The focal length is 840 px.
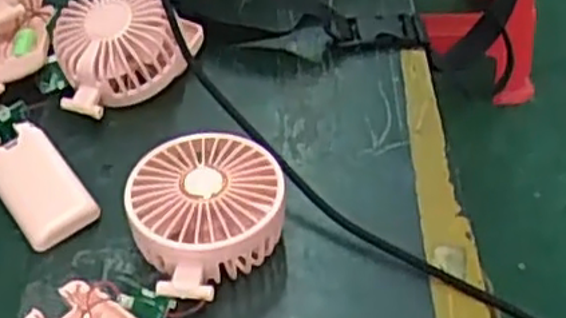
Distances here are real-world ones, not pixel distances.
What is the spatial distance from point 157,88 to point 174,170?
12.0 cm

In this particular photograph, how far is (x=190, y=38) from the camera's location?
2.000 ft

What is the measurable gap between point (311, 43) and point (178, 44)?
116 millimetres

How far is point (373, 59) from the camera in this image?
2.015 feet

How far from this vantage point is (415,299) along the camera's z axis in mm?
457

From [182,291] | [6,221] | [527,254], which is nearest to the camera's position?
[182,291]

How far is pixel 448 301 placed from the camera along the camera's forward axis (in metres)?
0.455

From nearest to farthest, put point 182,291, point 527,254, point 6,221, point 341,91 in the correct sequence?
point 182,291 < point 6,221 < point 341,91 < point 527,254

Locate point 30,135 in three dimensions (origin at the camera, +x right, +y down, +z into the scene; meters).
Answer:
(-0.162, -0.015, 0.532)

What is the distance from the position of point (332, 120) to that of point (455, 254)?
0.434 feet

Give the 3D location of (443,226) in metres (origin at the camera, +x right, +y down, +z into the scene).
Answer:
(0.093, 0.039, 0.493)

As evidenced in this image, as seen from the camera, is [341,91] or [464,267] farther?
[341,91]

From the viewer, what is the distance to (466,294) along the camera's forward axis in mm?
455

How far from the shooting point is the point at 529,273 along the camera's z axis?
1433mm

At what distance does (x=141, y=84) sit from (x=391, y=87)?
0.570 feet

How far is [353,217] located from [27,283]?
7.52 inches

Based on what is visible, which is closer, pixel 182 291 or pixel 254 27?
pixel 182 291

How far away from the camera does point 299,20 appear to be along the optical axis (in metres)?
0.620

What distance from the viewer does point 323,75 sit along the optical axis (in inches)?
23.95

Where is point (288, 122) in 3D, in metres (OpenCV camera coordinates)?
(0.004, -0.025, 0.564)

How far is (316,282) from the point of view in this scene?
46.7 cm

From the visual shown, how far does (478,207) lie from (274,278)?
44.85 inches

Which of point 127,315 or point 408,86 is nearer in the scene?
point 127,315
